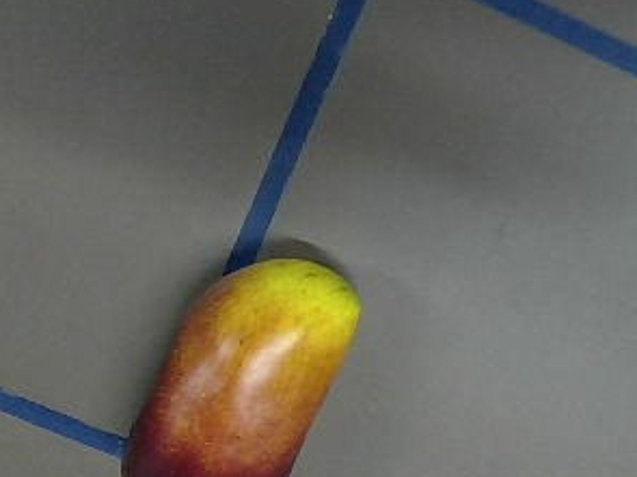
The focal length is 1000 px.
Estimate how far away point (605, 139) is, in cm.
36.9
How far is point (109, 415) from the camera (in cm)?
39.7
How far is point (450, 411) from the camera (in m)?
0.396
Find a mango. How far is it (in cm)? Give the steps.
Position in the image: (262, 344)
Edge pixels: (166, 359), (309, 427)
Span in pixels = √((309 - 166)² + (427 - 359)²) = 158 px
True span ≈ 5.8 cm
Depth = focal length · true span / span in pixels = 1000 · 5.8 / 158 = 36.7 cm
